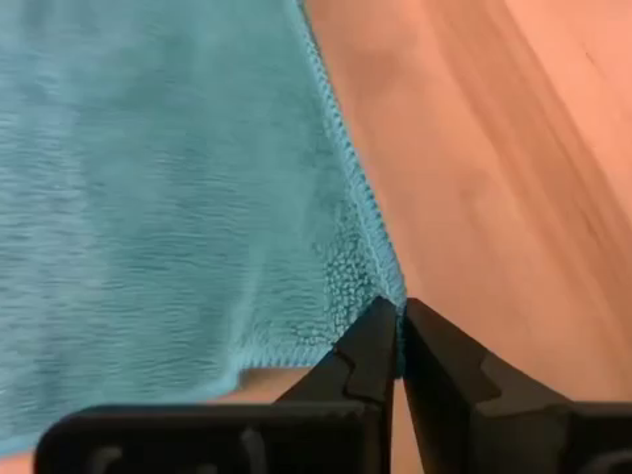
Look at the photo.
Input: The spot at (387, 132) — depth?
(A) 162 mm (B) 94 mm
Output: A
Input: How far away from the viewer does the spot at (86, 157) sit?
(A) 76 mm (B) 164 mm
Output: B
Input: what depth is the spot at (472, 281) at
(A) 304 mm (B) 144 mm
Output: B
